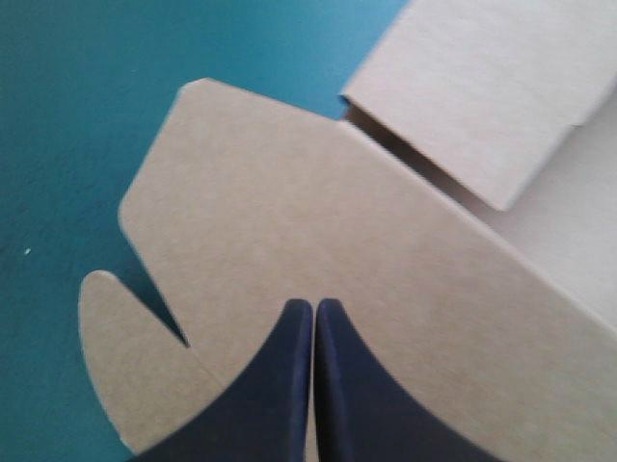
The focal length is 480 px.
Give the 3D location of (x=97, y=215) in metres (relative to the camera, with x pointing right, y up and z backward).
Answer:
(-0.174, -0.005, -0.398)

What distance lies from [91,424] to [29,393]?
0.06m

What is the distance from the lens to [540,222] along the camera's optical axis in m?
0.32

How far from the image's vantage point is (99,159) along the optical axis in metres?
0.41

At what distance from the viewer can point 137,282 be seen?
1.231 feet

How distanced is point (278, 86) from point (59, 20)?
0.24 metres

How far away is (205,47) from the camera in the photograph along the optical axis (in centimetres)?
41.0

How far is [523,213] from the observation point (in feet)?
1.04

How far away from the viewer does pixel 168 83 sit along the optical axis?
412 millimetres

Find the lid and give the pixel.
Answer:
(387, 221)

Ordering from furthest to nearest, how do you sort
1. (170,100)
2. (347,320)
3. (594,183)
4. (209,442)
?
(170,100) → (594,183) → (347,320) → (209,442)

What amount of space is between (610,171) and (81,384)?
15.90 inches

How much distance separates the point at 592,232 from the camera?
30.6 cm

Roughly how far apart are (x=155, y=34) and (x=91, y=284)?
22.5cm

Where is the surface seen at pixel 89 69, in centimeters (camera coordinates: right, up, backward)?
(-19.7, 12.6, -43.4)

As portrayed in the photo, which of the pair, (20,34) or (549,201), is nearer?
(549,201)

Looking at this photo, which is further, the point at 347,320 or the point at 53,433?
the point at 53,433

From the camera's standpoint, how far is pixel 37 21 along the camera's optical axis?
18.23 inches
